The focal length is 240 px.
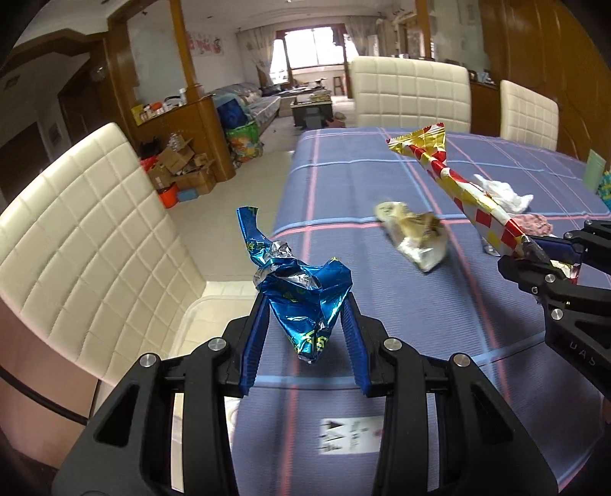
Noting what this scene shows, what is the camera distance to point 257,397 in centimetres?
13.8

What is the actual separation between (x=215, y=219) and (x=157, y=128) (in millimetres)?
1208

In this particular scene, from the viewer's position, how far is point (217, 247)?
4.853ft

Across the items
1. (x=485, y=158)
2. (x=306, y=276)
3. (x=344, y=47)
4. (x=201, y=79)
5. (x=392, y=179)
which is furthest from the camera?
(x=344, y=47)

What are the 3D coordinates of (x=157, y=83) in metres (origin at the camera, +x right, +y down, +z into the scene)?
(-1.478, -1.621, 1.591)

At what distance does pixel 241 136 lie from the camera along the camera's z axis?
2289 millimetres

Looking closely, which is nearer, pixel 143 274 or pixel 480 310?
pixel 480 310

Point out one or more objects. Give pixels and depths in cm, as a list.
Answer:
- blue wrapper (301, 289): 10.9 cm

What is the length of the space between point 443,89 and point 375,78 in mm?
222

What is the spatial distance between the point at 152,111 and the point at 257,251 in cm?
258.9

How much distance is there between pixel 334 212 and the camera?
0.277 metres

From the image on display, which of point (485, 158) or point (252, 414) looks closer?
point (252, 414)

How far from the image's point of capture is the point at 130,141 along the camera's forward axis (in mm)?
1750

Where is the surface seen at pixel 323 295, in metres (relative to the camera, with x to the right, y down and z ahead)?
(0.009, 0.023, 0.106)

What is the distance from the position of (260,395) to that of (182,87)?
2459 millimetres

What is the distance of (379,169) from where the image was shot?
34.6 centimetres

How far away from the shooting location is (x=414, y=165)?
34.5 centimetres

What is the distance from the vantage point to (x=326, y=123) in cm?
295.3
